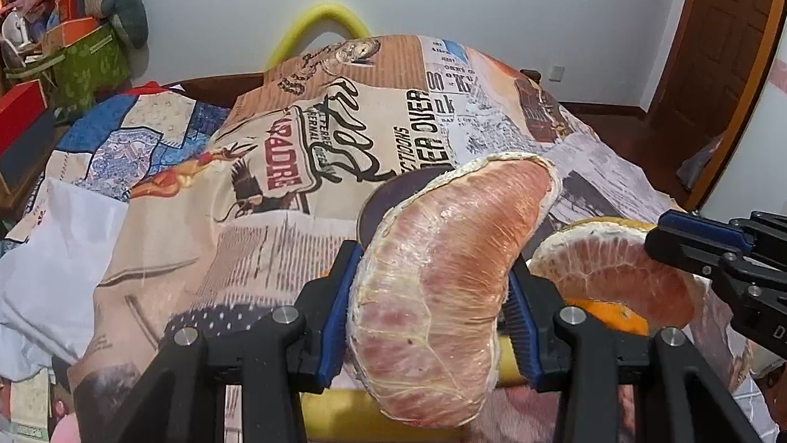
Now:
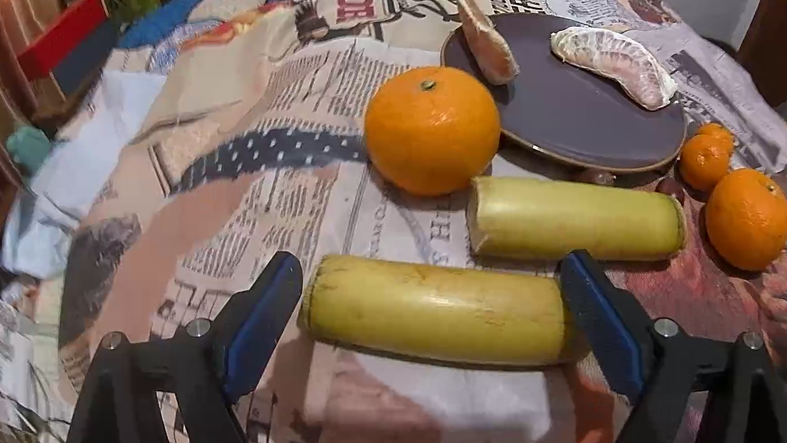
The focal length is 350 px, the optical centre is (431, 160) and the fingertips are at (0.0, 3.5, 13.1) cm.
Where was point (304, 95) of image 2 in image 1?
[255, 271]
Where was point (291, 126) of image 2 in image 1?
[251, 302]
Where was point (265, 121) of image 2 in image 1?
[229, 296]
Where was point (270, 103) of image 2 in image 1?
[228, 275]
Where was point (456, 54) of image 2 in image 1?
[370, 217]
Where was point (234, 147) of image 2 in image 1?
[208, 316]
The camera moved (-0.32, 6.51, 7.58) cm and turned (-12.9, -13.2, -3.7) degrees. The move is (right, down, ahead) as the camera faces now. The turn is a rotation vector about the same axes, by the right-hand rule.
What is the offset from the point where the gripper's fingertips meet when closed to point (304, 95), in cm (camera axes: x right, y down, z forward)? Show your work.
Same point in image 1: (255, 271)
Lens distortion: too large to triangulate
Depth by eye ≈ 21.7 cm
Right of the camera ≈ -8.4 cm
Down from the camera ≈ -4.3 cm
From the fingertips = (right, down, depth) − fingertips = (-8.4, -4.3, 21.7) − (0.0, 3.5, 13.1) = (-8.4, -7.8, 8.6) cm
Between the fingers? no
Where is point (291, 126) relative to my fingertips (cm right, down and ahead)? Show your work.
Same point in image 1: (251, 302)
Lens distortion: too large to triangulate
Depth by eye ≈ 19.5 cm
Right of the camera ≈ -8.3 cm
Down from the camera ≈ -2.0 cm
From the fingertips = (right, down, depth) − fingertips = (-8.3, -2.0, 19.5) − (0.0, 3.5, 13.1) = (-8.3, -5.5, 6.4) cm
Between the fingers? no
